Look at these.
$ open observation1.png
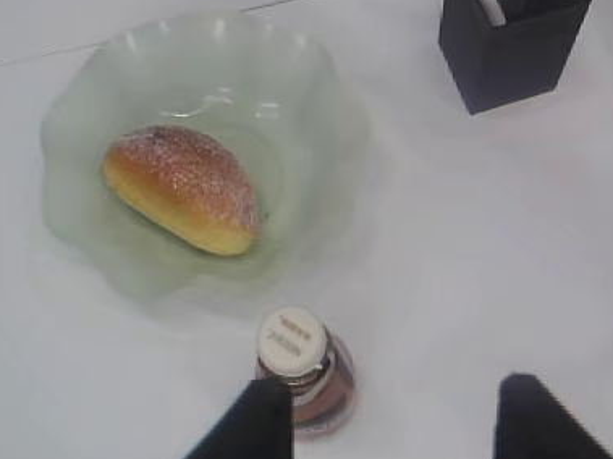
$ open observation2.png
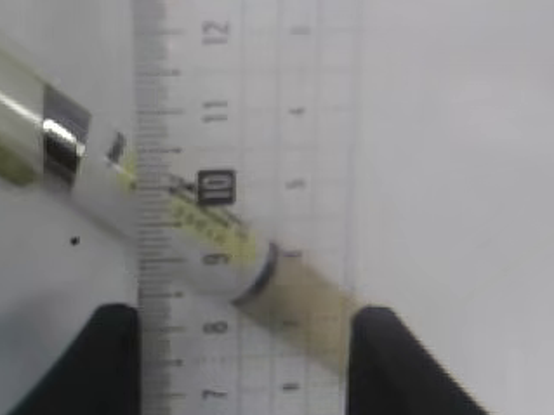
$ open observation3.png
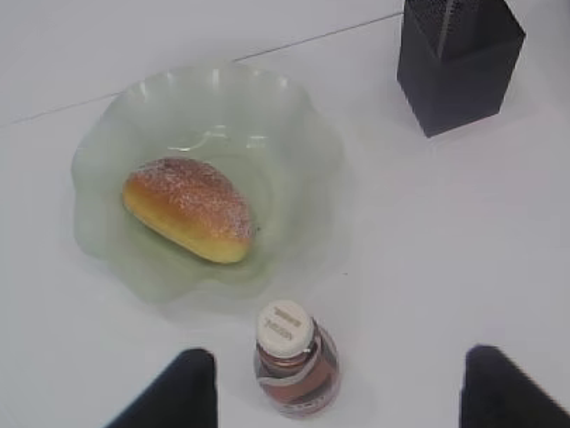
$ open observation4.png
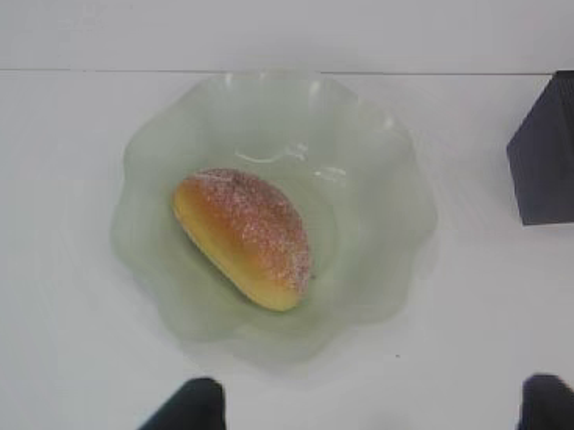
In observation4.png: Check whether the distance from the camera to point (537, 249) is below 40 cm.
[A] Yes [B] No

[B]

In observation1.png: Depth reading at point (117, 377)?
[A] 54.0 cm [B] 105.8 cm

[A]

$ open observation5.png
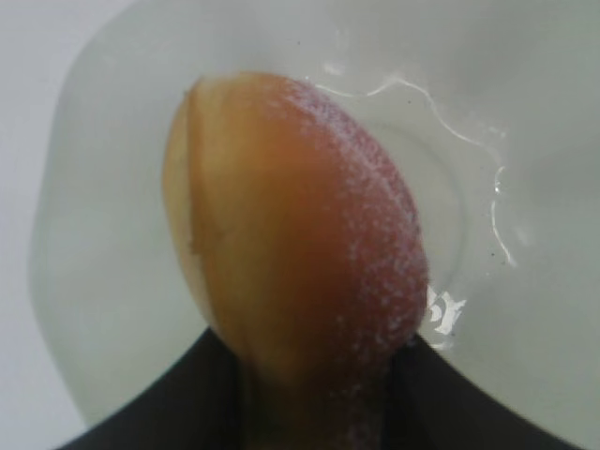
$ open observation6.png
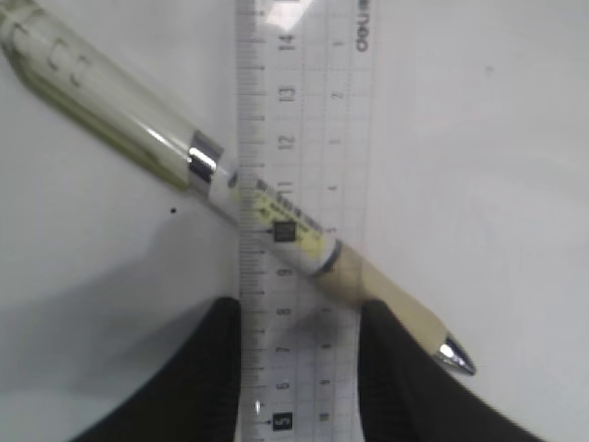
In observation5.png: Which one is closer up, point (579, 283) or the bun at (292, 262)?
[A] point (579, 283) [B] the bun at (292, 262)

[B]

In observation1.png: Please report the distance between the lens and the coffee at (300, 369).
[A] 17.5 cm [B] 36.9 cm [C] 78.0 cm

[B]

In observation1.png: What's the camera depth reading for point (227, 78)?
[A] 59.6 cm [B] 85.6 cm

[A]

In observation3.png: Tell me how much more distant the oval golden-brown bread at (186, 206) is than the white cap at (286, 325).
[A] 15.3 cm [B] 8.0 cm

[A]

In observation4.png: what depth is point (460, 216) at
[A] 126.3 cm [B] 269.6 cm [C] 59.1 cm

[C]

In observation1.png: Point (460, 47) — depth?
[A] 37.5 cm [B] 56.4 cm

[B]

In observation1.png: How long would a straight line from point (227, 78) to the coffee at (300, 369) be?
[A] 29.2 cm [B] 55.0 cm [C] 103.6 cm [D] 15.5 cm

[A]

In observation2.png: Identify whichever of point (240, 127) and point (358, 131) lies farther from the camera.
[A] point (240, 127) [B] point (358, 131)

[B]

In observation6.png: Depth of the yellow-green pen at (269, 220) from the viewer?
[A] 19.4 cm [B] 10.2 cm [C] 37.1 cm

[B]

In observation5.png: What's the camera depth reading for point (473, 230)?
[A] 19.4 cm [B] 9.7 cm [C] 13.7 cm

[A]

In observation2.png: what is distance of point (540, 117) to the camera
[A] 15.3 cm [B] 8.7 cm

[A]

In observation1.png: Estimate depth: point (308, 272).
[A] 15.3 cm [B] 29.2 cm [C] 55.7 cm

[C]

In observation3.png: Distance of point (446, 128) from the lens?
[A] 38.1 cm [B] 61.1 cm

[B]

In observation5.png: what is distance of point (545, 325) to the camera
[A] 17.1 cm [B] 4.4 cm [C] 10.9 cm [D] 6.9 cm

[A]

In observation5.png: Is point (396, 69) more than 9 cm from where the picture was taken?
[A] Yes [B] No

[A]

